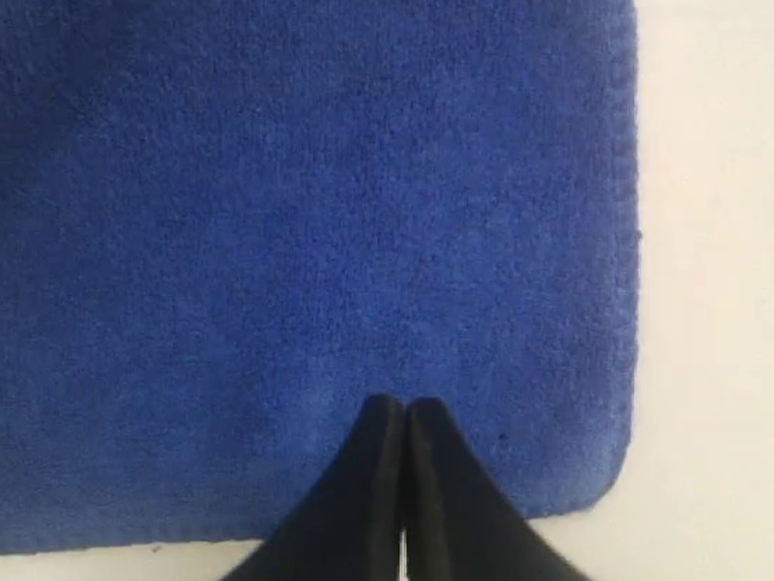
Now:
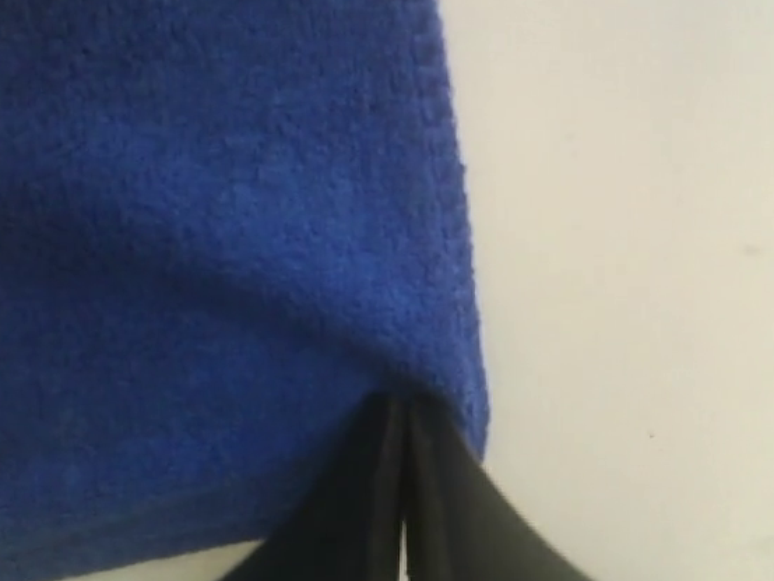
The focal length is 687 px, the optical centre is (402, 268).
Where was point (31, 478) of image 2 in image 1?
hidden
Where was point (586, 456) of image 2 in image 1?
[747, 574]
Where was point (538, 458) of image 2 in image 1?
[707, 570]
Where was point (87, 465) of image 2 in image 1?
hidden
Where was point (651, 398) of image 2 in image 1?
out of view
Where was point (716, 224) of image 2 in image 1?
out of view
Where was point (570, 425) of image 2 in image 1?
[737, 546]
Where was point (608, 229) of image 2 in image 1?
out of view
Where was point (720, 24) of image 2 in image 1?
out of view
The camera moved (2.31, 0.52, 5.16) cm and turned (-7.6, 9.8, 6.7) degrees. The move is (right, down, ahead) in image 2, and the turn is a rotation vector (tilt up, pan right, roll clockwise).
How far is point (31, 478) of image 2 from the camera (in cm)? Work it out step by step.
Same point in image 1: hidden, so can't triangulate
Depth by eye: about 10.6 cm
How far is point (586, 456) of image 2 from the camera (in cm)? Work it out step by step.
Same point in image 1: (747, 574)
Lens distortion: small
Without the rotation = (747, 574) rotated by (7.6, -9.8, -6.7) degrees = (623, 423)
Shift in x = 623 - 586 = 37 px
Pixels from centre = 623 - 402 = 221 px
Depth = (focal length * move right - pixels from centre * move ahead) / shift = (687 * 2.31 - 221 * 5.16) / 37 = (1586.97 - 1140.36) / 37 = 446.61 / 37 = 12.1 cm
